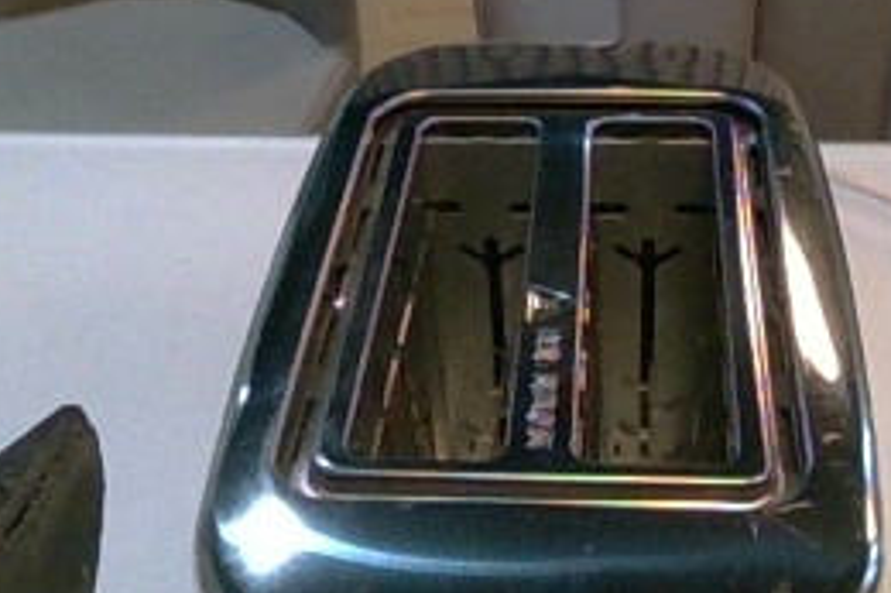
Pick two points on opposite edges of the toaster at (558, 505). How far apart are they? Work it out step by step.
Physical size ~ 14.8 cm
Edges: (203, 505), (879, 505)
Size in the image = 879 - 203 = 676 px
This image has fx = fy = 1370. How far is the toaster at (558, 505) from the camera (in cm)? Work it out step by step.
Depth = focal length * physical size / size in the image = 1370 * 14.8 / 676 = 30.0 cm
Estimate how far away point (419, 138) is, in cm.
42.1
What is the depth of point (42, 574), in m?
0.09
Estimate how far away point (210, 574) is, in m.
0.29
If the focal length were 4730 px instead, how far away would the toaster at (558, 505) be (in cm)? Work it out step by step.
Depth = focal length * physical size / size in the image = 4730 * 14.8 / 676 = 103.6 cm
